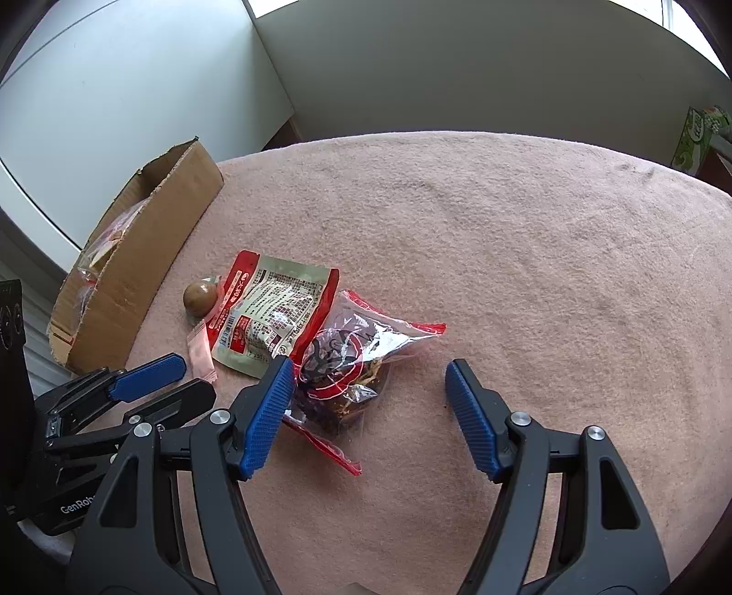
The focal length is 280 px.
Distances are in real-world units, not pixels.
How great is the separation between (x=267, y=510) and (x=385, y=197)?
0.674 feet

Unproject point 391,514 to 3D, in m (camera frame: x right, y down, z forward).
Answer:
(0.010, 0.097, 0.093)

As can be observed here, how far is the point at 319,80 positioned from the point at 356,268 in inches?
26.17

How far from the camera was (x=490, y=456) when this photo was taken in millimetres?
63

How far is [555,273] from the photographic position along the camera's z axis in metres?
0.131

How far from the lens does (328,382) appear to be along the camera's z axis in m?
0.105

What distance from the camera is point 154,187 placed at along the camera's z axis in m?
0.305

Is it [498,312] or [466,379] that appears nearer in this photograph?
[466,379]

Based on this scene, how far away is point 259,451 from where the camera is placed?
7.2cm

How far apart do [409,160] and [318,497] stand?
0.229 meters

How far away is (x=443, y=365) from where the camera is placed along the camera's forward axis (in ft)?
0.409

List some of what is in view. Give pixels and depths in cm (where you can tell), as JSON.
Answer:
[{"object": "clear red-edged bag", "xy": [352, 366]}, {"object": "pink cloth", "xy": [526, 256], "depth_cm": 14.0}]

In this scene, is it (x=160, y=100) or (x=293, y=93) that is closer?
(x=160, y=100)

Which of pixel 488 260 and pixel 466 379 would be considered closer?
pixel 466 379

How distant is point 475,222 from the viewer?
0.160 meters

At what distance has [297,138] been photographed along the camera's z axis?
74.1 cm

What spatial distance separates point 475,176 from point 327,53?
1.964ft

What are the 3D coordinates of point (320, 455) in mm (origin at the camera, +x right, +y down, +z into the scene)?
(-22, 77, 114)
